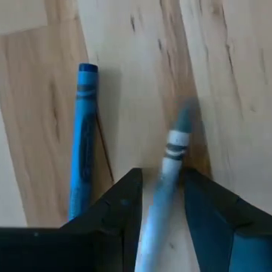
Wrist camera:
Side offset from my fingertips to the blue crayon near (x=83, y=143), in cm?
3.4 to the left
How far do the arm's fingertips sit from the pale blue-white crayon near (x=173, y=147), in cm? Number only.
1.8
